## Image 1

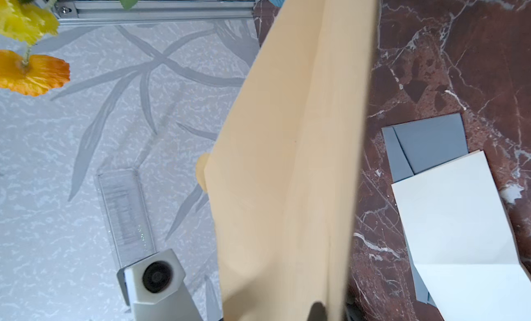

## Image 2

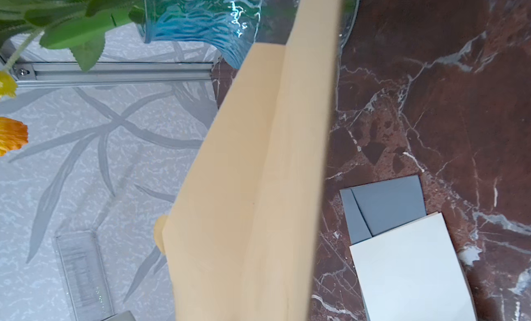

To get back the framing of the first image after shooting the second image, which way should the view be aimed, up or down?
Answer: down
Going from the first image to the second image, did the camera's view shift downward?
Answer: no
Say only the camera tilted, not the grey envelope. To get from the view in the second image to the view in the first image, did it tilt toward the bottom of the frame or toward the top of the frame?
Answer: toward the bottom of the frame
